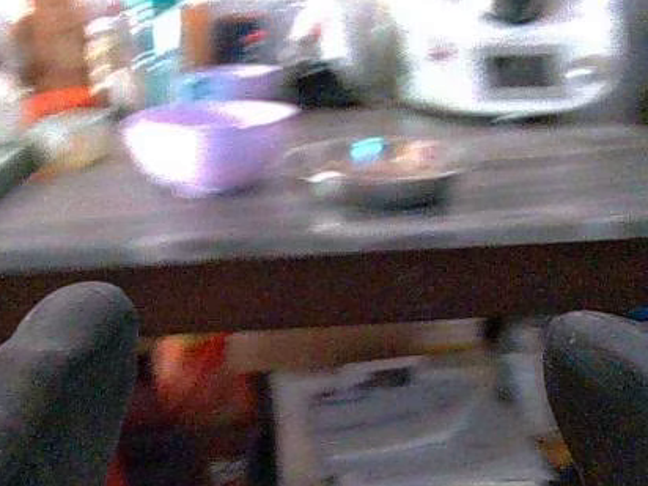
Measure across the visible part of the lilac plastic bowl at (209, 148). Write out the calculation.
Actual span ~ 13.1 cm
Endpoints: (128, 148), (283, 148)
Span in the image = 283 - 128 = 155 px
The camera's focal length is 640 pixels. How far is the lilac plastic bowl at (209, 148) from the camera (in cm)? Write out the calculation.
Depth = focal length * actual span / span in the image = 640 * 13.1 / 155 = 54.1 cm
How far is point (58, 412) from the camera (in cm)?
7.1
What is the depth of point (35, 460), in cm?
6.5
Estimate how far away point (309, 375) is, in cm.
104.0
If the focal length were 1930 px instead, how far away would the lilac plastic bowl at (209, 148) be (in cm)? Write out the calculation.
Depth = focal length * actual span / span in the image = 1930 * 13.1 / 155 = 163.1 cm
